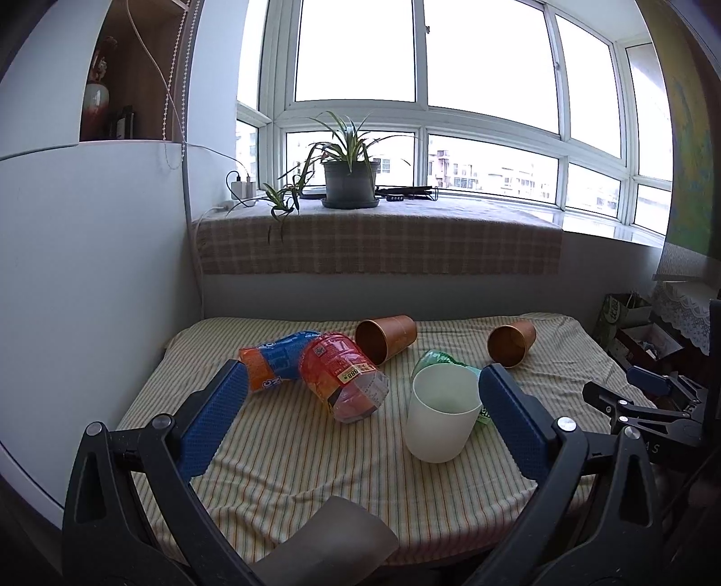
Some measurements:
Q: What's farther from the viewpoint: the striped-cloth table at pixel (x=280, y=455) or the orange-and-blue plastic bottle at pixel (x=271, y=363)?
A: the orange-and-blue plastic bottle
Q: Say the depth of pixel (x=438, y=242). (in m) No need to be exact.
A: about 0.59 m
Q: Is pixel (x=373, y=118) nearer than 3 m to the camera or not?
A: yes
